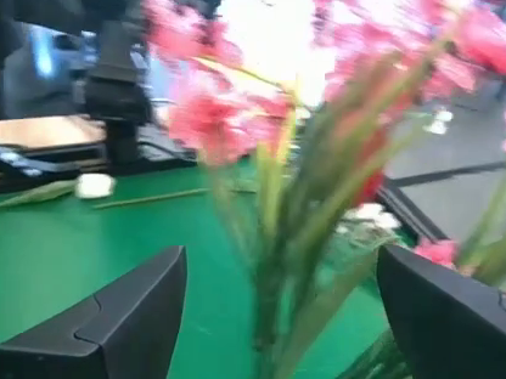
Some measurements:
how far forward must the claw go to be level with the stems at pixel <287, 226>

About 2.5 in.

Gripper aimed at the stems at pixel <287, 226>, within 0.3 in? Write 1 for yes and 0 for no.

0

